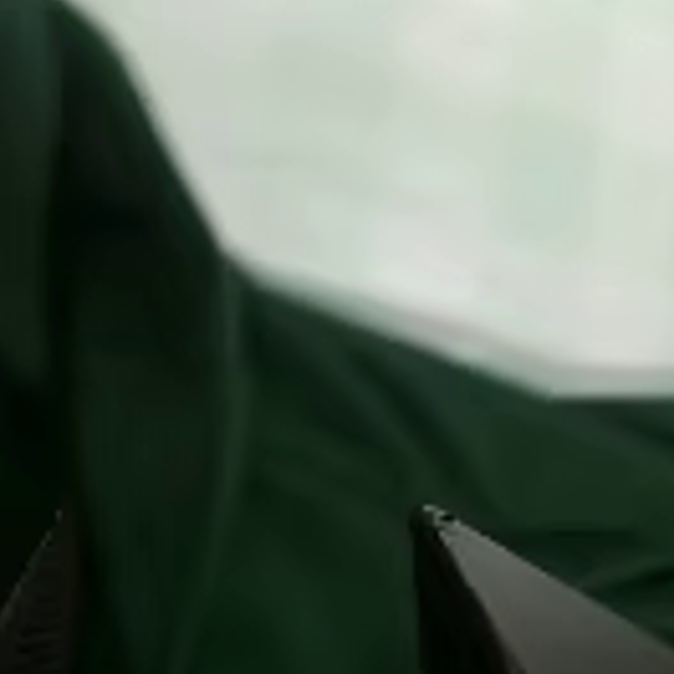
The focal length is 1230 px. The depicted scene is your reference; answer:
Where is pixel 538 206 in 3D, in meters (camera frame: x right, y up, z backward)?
(0.057, 0.037, -0.355)

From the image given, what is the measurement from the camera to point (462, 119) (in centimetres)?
33.7

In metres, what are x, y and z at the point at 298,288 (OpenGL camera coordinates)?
(-0.010, 0.012, -0.310)

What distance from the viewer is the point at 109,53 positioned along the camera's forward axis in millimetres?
270

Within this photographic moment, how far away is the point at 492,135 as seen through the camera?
343 mm

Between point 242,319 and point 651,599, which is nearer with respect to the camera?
point 242,319

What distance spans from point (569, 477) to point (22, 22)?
0.665 feet

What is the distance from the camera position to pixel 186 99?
288mm

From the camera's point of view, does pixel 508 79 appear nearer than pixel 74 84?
No

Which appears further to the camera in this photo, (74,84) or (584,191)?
(584,191)

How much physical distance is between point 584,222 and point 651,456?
76 millimetres

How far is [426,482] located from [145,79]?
5.07 inches

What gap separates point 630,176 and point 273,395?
0.143 m

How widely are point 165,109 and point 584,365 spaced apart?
15.4 cm

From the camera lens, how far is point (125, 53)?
276 millimetres

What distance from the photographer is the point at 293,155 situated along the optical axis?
306 mm

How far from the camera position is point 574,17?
357 millimetres

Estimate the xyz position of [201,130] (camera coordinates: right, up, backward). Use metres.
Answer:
(-0.032, 0.049, -0.291)

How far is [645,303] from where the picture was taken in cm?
38.3

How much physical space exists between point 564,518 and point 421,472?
0.058 metres

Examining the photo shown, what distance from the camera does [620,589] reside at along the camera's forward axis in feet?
1.240
